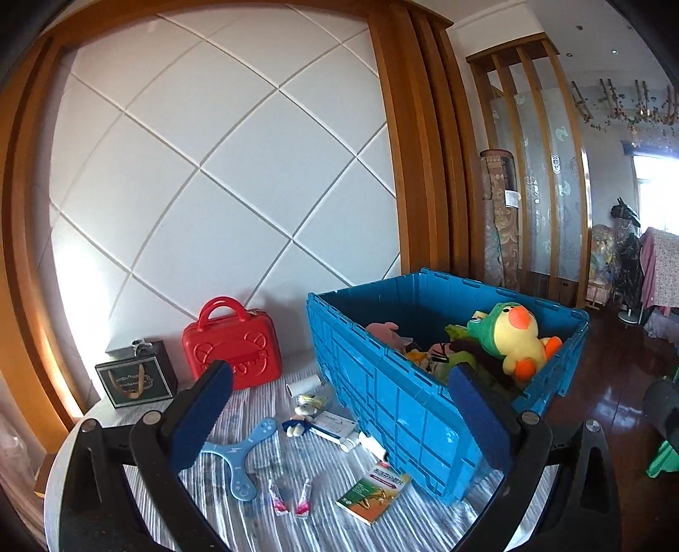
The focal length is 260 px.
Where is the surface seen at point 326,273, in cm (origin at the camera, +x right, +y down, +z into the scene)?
(-4.4, -5.3, 99.0)

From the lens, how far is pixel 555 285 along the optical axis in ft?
3.897

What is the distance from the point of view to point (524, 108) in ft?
3.272

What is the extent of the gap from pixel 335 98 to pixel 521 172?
3.850ft

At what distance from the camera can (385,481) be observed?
0.397m

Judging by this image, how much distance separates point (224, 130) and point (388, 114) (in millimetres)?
634

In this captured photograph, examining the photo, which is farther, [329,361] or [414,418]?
[329,361]

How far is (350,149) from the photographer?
0.922 m

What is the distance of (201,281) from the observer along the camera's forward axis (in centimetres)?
79.3

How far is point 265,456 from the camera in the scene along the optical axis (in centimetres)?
50.1

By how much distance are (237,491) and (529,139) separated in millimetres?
2027

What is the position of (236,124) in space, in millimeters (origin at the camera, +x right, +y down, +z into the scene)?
(-353, -564, 721)

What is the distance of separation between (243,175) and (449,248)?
34.15 inches

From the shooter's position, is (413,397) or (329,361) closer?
(413,397)

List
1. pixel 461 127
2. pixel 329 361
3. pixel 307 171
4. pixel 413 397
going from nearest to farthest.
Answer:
pixel 413 397, pixel 329 361, pixel 307 171, pixel 461 127

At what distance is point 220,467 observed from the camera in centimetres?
45.2

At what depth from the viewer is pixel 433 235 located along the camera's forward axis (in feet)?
3.320
